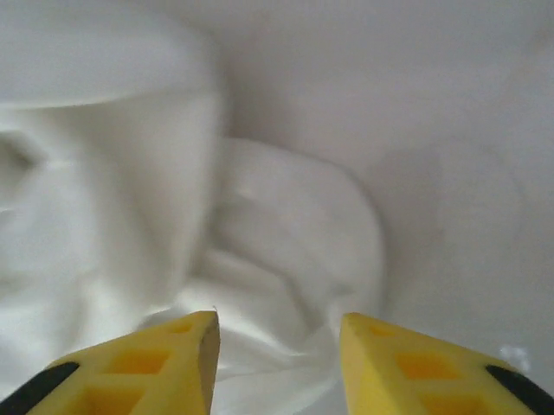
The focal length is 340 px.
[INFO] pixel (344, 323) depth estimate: 3.5 in
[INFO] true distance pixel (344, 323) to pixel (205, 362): 1.4 in
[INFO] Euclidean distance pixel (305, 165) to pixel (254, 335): 2.9 in
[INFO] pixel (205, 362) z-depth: 3.2 in
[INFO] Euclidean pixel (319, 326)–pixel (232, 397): 2.0 in
